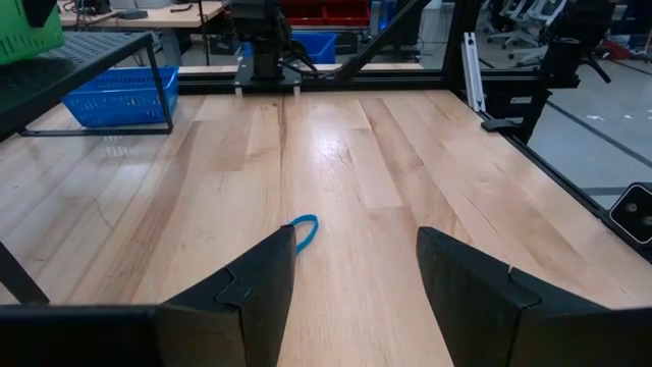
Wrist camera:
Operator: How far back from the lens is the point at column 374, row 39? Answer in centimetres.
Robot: roughly 60.8 cm
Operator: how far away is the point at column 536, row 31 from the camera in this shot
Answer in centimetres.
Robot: roughly 359.4 cm
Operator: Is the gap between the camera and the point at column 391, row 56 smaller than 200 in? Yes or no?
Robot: yes
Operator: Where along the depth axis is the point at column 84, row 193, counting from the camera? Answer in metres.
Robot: roughly 0.369 m
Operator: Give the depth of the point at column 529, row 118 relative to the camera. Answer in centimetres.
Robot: roughly 71.6 cm
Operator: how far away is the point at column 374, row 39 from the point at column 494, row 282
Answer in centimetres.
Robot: roughly 61.6 cm
